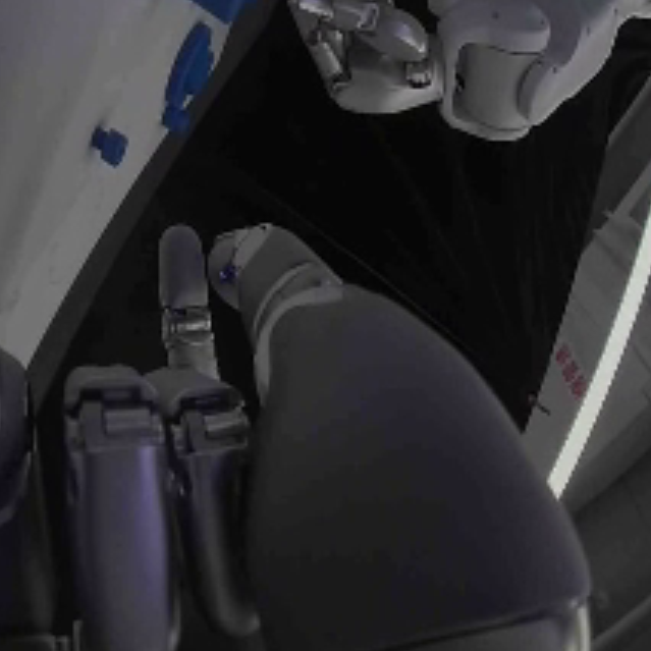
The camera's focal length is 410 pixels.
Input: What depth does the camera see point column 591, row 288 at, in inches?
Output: 85.8in
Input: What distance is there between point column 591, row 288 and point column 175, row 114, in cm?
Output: 252.8cm
